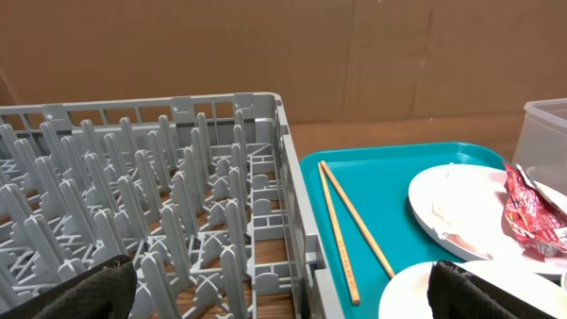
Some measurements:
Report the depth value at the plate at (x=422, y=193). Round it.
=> 15 inches.
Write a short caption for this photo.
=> Dish rack beside a tray with plates
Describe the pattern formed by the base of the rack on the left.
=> The base is an open grid of crossing bars with rows of upright prongs.
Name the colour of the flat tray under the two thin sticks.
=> The tray is teal.
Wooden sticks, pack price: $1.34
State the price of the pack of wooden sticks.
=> The pack of wooden sticks costs $1.34.
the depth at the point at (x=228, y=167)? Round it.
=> 17 inches.
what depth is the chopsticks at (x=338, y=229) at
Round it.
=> 13 inches.
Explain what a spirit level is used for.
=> A spirit level is used to check whether a surface is perfectly horizontal or vertical.
